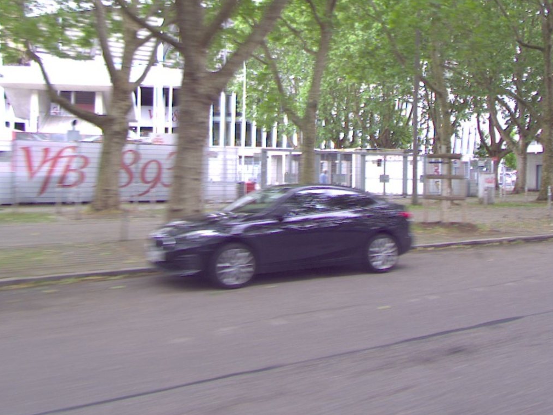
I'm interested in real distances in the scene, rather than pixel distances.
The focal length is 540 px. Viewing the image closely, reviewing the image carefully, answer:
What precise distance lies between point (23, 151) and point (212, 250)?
16932 mm

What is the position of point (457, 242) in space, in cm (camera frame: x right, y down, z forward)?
(419, 77, 1269)

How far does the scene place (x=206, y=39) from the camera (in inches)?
433

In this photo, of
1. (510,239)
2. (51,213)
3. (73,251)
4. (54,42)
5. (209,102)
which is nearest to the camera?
(73,251)

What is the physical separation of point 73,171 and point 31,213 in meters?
7.19

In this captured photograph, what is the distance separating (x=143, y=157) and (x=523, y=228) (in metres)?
15.9

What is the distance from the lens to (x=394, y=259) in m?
9.87

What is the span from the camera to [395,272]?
843 cm

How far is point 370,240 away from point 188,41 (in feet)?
17.1

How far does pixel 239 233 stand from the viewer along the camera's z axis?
302 inches

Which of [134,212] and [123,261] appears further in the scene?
[134,212]

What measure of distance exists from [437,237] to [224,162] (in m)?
15.0

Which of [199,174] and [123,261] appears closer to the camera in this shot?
[123,261]

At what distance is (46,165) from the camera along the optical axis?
21814mm

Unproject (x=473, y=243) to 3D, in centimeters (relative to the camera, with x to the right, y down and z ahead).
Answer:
(443, 77, 1236)

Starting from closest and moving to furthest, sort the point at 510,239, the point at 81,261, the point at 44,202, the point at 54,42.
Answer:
the point at 81,261
the point at 510,239
the point at 54,42
the point at 44,202

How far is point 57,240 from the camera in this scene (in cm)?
1103

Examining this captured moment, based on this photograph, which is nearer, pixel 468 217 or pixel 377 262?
pixel 377 262

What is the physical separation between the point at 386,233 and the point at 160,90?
69911mm

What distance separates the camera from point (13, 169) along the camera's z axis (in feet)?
69.6

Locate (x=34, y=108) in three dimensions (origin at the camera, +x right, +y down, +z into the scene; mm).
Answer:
(-27532, -10786, 60075)

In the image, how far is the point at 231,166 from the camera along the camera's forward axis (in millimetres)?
26293

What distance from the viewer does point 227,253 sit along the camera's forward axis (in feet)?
24.6
